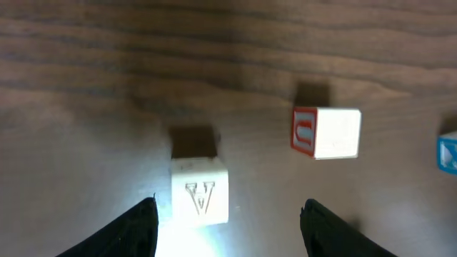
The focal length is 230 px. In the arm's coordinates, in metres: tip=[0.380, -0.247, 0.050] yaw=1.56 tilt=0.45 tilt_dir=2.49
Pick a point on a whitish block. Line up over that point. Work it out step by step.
Whitish block: at (198, 173)
Spot straight below the gripper: (213, 187)
Offset right in the image ≈ -0.008 m
Offset up in the image ≈ 0.008 m
Image right, in the arm's axes = (cos(yaw), sin(yaw)) = (cos(1.56), sin(1.56)) = (0.011, 1.000)
Image up, in the arm's axes = (-sin(yaw), cos(yaw)) = (-1.000, 0.011)
Move = offset right * image right + offset up * image up = -0.008 * (0.011, 1.000) + 0.008 * (-1.000, 0.011) = (-0.008, -0.008) m
Target = tip + move = (0.380, -0.247) + (-0.008, -0.008) = (0.372, -0.255) m
Length of the move = sqrt((-0.008)^2 + (-0.008)^2) = 0.011 m
Lined up before the move (within 0.02 m)? 0.011 < 0.02, so yes
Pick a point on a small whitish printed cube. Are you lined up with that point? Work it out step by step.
Small whitish printed cube: at (446, 145)
Spot straight below the gripper: (213, 187)
Offset right in the image ≈ 0.203 m
Offset up in the image ≈ 0.011 m
Image right, in the arm's axes = (cos(yaw), sin(yaw)) = (cos(1.56), sin(1.56)) = (0.011, 1.000)
Image up, in the arm's axes = (-sin(yaw), cos(yaw)) = (-1.000, 0.011)
Move = offset right * image right + offset up * image up = 0.203 * (0.011, 1.000) + 0.011 * (-1.000, 0.011) = (-0.009, 0.203) m
Target = tip + move = (0.380, -0.247) + (-0.009, 0.203) = (0.371, -0.044) m
Length of the move = sqrt((-0.009)^2 + 0.203^2) = 0.203 m
Lined up (within 0.02 m)? 0.203 >= 0.02, so no
